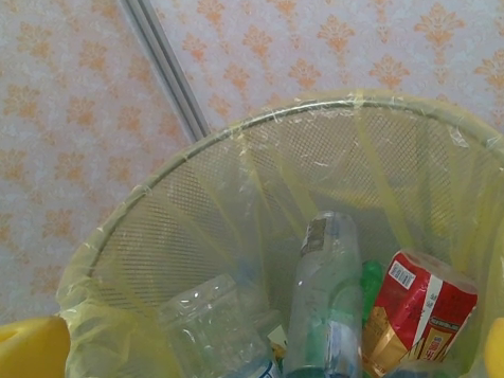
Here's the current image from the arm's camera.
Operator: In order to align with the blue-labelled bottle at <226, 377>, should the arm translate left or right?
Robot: Looks like left.
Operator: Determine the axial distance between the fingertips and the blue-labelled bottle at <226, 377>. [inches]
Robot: About 4.9 inches along the axis.
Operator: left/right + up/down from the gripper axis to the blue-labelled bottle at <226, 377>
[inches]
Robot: The sideways and vertical offset from the gripper's axis to the blue-labelled bottle at <226, 377> is 1.4 inches to the left and 6.6 inches down.
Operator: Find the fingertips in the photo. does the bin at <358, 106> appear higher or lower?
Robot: In the photo, the bin at <358, 106> appears higher than the fingertips.
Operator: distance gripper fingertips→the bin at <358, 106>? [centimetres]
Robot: The fingertips are 24.1 centimetres from the bin at <358, 106>.
